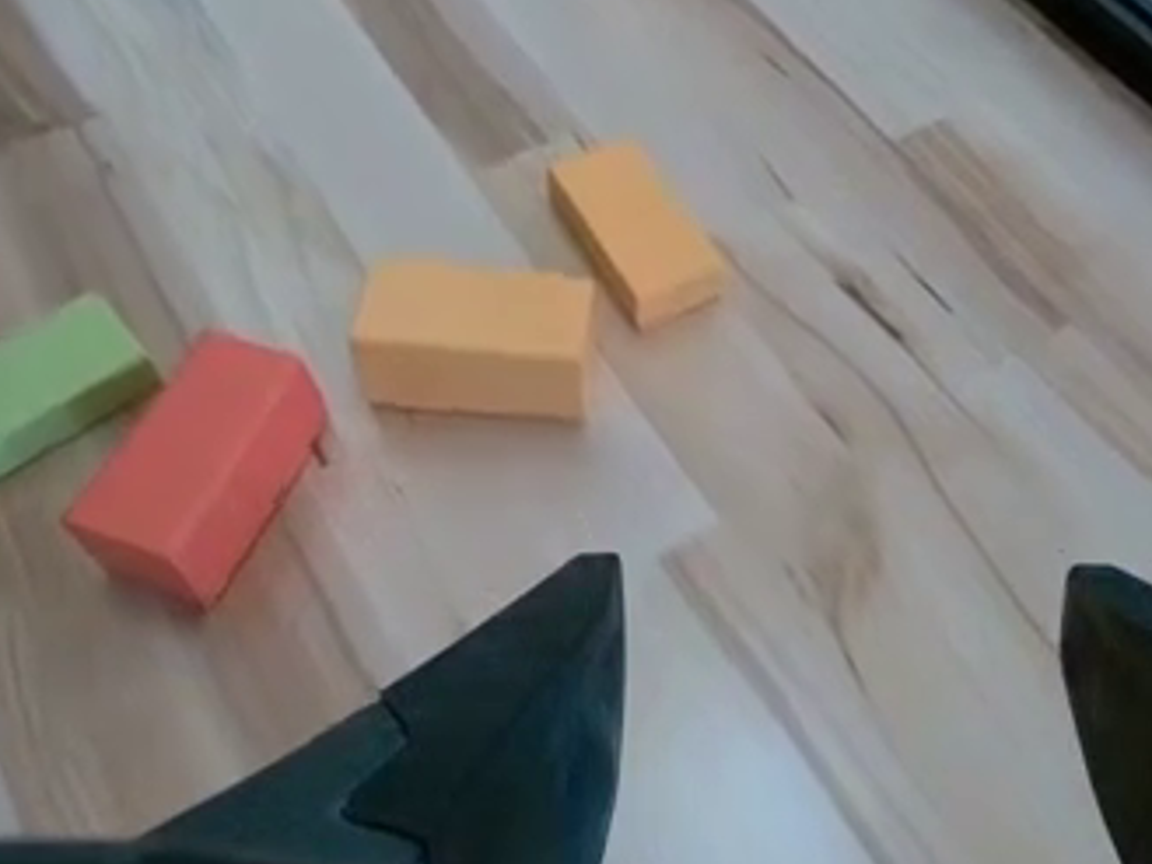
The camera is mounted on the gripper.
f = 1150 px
Q: To centre the red block at (183, 494) in view, should the wrist camera pan left or right?
A: left
Q: Sweeping your eyes across from the left edge, would the red block at (183, 494) be seen after or before the midpoint?
A: before
